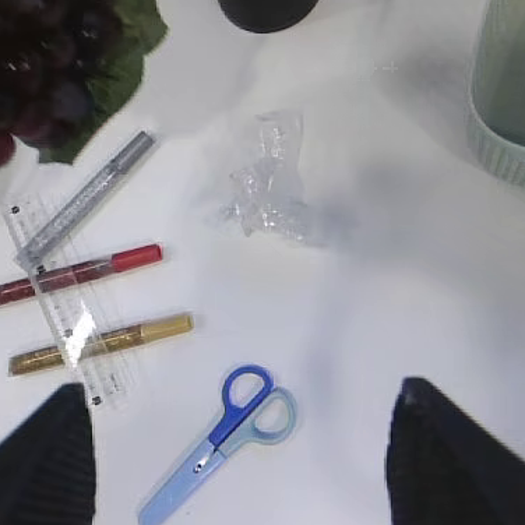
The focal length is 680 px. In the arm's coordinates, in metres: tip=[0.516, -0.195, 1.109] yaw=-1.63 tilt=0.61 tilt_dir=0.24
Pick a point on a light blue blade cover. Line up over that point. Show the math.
Light blue blade cover: pixel (186, 481)
Spot straight below the gripper: (331, 372)
Error right in the image ~ -0.093 m
Error up in the image ~ -0.068 m
Image right, in the arm's axes = (cos(yaw), sin(yaw)) = (cos(-1.63), sin(-1.63)) = (-0.059, -0.998)
Image up, in the arm's axes = (-sin(yaw), cos(yaw)) = (0.998, -0.059)
Move = error right * image right + error up * image up = -0.093 * (-0.059, -0.998) + (-0.068) * (0.998, -0.059) = (-0.062, 0.097) m
Target = tip + move = (0.516, -0.195) + (-0.062, 0.097) = (0.454, -0.098) m
Length of the move = sqrt((-0.062)**2 + 0.097**2) = 0.115 m
Lined up before moving (within 0.02 m)? 0.115 >= 0.02, so no
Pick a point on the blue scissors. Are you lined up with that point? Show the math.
Blue scissors: pixel (238, 429)
Spot straight below the gripper: (331, 372)
Error right in the image ~ -0.059 m
Error up in the image ~ -0.036 m
Image right, in the arm's axes = (cos(yaw), sin(yaw)) = (cos(-1.63), sin(-1.63)) = (-0.059, -0.998)
Image up, in the arm's axes = (-sin(yaw), cos(yaw)) = (0.998, -0.059)
Move = error right * image right + error up * image up = -0.059 * (-0.059, -0.998) + (-0.036) * (0.998, -0.059) = (-0.032, 0.061) m
Target = tip + move = (0.516, -0.195) + (-0.032, 0.061) = (0.484, -0.134) m
Length of the move = sqrt((-0.032)**2 + 0.061**2) = 0.069 m
Lined up (within 0.02 m)? 0.069 >= 0.02, so no
